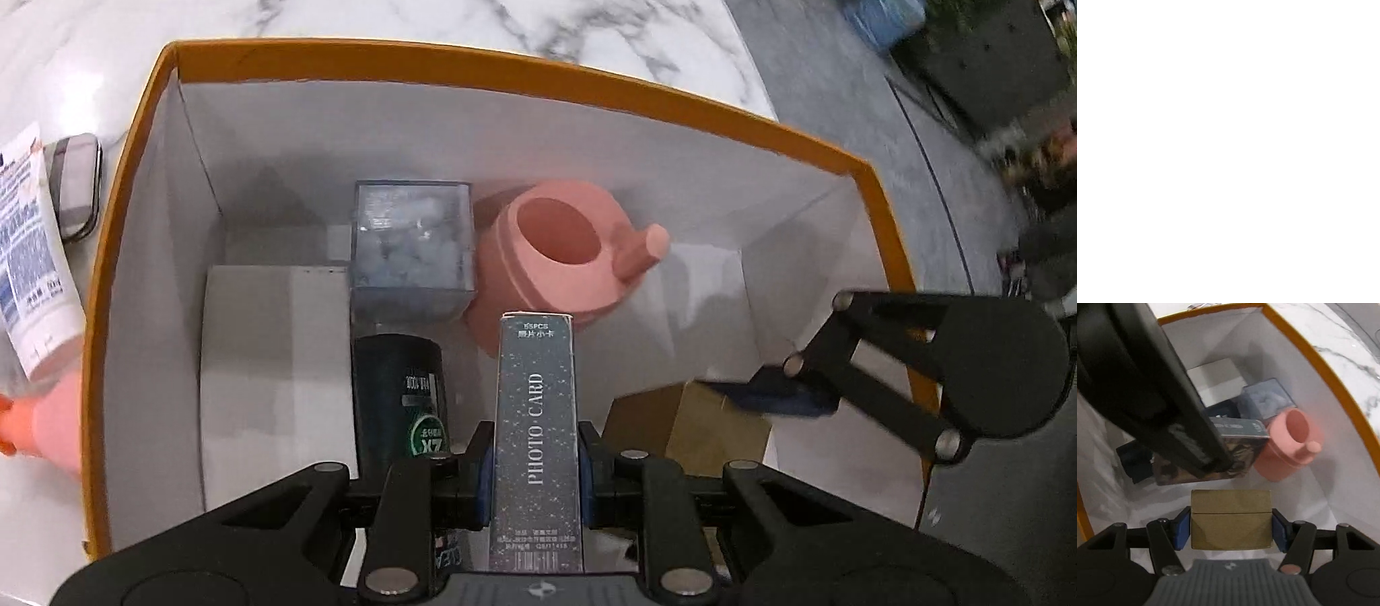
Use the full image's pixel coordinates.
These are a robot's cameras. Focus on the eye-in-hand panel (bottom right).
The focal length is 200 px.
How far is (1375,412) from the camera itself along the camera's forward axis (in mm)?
304

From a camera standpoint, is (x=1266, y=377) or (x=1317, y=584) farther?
(x=1266, y=377)

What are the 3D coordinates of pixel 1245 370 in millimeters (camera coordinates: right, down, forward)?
(24, -122, 276)

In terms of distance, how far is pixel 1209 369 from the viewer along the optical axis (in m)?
0.237

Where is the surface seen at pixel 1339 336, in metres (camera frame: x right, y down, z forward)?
(0.262, -0.286, 0.367)

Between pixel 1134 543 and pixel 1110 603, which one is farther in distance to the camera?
pixel 1134 543

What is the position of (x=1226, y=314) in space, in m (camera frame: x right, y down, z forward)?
(-0.002, -0.145, 0.171)

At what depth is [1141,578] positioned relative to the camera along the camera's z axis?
0.048 meters

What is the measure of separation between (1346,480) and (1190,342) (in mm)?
219

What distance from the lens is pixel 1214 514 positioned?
127 mm

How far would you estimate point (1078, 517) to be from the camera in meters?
0.090

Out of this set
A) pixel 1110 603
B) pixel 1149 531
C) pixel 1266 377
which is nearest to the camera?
pixel 1110 603

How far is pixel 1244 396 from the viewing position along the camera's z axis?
221 millimetres

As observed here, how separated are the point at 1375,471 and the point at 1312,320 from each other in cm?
40.3

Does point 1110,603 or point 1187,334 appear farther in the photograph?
point 1187,334

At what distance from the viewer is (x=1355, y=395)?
12.06 inches

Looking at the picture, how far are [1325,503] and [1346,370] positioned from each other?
0.270 metres

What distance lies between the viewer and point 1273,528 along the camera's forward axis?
4.85 inches

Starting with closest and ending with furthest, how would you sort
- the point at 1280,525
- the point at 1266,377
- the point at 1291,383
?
1. the point at 1280,525
2. the point at 1291,383
3. the point at 1266,377

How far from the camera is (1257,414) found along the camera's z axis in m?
0.212

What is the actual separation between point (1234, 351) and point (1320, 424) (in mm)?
143

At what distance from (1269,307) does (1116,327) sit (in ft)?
0.666

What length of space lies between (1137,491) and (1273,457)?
0.150 meters
